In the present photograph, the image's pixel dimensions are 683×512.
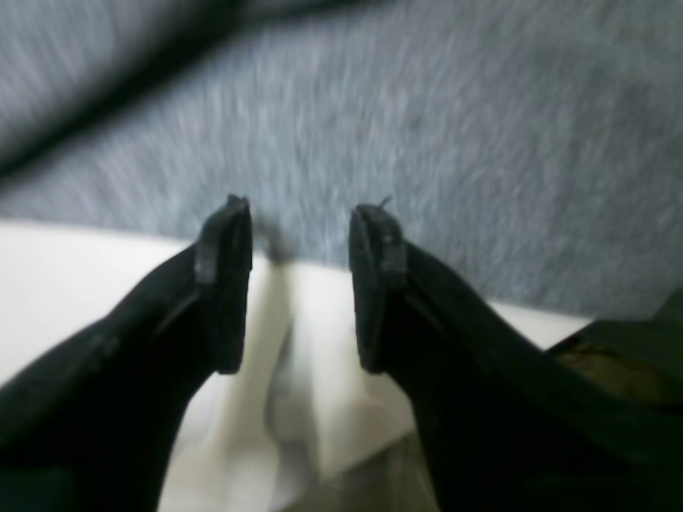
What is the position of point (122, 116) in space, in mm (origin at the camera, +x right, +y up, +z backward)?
(-83, 53, -139)

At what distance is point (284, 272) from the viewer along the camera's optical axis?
0.156 m

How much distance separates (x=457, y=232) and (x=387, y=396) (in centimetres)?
7.5

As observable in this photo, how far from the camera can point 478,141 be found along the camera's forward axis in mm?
158

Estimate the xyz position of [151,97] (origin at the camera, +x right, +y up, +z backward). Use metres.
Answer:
(-0.072, 0.060, -0.140)

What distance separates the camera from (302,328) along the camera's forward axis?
0.160 metres

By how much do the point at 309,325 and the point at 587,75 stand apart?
153 mm

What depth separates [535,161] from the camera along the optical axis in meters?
0.162

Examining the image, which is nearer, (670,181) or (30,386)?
(30,386)

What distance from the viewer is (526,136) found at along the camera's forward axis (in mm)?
161

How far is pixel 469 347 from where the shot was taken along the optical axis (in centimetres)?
6.5

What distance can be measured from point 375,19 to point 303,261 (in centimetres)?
9.9

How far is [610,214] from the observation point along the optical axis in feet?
0.555

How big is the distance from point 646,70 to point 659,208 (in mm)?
58

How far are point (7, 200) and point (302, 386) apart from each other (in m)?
0.137

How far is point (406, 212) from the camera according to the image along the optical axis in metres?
0.156

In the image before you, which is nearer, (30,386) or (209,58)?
(30,386)

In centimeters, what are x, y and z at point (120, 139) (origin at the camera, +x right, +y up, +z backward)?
(-8.4, 4.4, -14.0)

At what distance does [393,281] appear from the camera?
80 millimetres

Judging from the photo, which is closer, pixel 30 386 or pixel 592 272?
pixel 30 386

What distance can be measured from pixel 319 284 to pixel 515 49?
12.4 cm
